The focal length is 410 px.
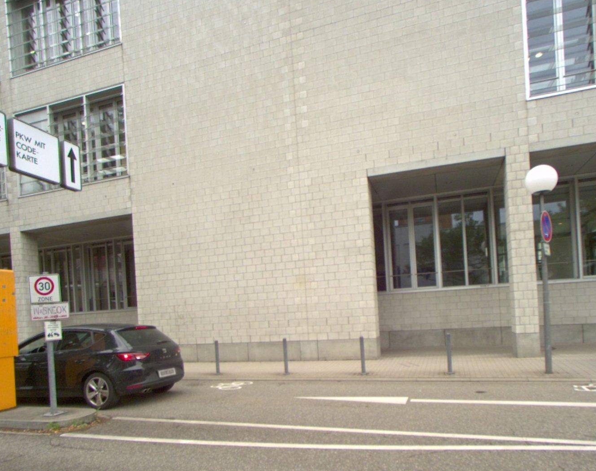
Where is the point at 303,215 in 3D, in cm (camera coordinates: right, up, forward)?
(17, 49, 1139)

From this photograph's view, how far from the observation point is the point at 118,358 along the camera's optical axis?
6.53m

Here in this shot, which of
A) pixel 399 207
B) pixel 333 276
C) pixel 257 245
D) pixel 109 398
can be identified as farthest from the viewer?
pixel 399 207

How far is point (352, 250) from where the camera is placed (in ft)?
35.3

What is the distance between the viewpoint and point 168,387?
23.3 ft

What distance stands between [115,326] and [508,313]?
14374 millimetres

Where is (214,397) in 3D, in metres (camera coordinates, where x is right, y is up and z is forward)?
(-1.65, -3.17, 7.67)

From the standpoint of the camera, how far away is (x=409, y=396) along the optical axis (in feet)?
22.0

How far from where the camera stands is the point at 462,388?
718cm

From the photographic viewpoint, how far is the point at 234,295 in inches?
465

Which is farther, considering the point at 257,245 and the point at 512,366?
the point at 257,245

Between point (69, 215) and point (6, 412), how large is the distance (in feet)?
30.4

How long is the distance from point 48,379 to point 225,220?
6.44 m

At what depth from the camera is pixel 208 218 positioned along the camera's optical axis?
1241 centimetres

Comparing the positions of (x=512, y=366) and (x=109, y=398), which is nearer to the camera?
(x=109, y=398)

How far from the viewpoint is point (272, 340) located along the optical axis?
36.8ft

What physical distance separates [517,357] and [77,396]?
9.62 m

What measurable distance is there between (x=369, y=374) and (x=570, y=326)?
6367mm

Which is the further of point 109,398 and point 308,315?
point 308,315

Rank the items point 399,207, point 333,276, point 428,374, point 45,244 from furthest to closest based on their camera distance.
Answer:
point 45,244 > point 399,207 > point 333,276 > point 428,374

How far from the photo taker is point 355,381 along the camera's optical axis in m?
8.15

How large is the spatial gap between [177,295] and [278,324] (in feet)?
11.2

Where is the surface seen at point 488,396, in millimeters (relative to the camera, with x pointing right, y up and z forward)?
(3208, -2674, 6416)
